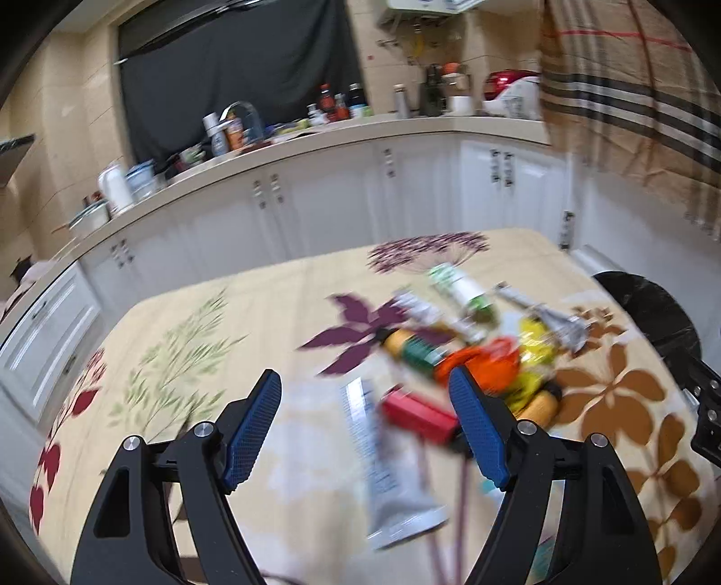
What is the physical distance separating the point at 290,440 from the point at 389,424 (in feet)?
0.239

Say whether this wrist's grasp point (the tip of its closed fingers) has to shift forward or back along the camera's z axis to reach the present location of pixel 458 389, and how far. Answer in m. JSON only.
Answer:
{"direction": "back", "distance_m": 0.023}

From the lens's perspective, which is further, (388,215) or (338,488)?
(388,215)

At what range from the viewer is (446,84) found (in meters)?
1.001

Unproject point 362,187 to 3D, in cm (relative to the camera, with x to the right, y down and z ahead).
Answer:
(-0.9, -45.2, 102.3)

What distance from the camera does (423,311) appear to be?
0.801 ft

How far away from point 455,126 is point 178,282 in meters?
1.369

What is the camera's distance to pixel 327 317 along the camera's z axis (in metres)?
0.286

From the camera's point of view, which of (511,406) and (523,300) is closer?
(511,406)

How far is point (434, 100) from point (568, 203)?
38.51 inches

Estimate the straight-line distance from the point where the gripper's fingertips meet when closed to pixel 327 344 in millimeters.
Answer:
128

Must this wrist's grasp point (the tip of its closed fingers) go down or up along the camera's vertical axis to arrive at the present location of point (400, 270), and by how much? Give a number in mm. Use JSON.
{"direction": "up", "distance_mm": 73}

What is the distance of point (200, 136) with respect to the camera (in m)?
1.186

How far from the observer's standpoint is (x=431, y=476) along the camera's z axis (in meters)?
0.144

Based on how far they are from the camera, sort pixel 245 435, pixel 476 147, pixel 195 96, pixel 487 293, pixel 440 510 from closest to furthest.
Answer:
pixel 245 435
pixel 440 510
pixel 487 293
pixel 476 147
pixel 195 96

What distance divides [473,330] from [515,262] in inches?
5.91

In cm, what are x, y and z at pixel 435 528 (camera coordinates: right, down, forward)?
(4.1, 13.0, 11.5)

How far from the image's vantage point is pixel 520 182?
2.311 feet

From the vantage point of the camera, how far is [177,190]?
32.99 inches

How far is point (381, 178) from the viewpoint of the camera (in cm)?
101.4

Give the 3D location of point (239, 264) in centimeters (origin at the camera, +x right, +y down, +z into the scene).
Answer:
(-53.6, -16.2, 109.1)

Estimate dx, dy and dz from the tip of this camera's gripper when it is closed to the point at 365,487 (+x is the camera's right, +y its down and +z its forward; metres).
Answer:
(0.001, 0.081, 0.014)

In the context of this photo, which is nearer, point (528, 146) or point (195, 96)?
point (528, 146)

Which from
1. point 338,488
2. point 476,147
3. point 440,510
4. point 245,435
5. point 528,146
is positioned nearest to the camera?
point 245,435

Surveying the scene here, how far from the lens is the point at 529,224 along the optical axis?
2.399 feet

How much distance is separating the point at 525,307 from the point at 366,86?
1.575 meters

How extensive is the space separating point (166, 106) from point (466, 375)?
6.480 ft
